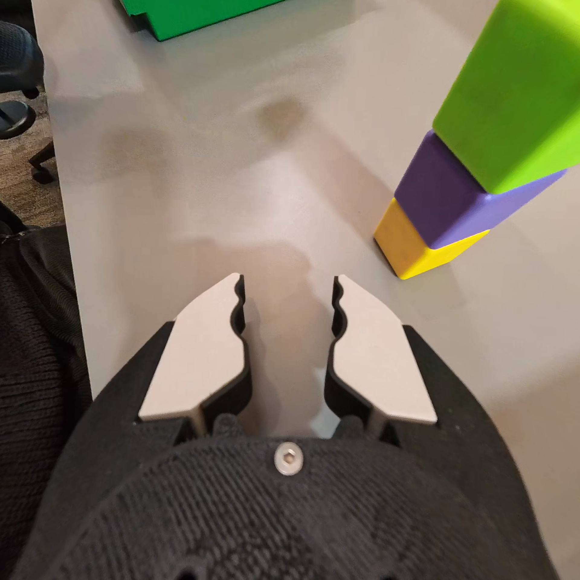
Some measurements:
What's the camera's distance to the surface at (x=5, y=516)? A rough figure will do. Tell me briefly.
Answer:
Roughly 14 centimeters from the viewpoint.
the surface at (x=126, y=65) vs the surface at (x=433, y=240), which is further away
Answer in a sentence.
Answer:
The surface at (x=126, y=65) is farther.
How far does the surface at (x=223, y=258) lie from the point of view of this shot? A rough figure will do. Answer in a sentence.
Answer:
Its depth is about 18 centimeters.
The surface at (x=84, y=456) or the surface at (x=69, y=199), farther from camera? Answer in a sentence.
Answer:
I think the surface at (x=69, y=199).
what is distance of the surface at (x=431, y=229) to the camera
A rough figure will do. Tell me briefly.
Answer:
Estimated at 12 centimeters.
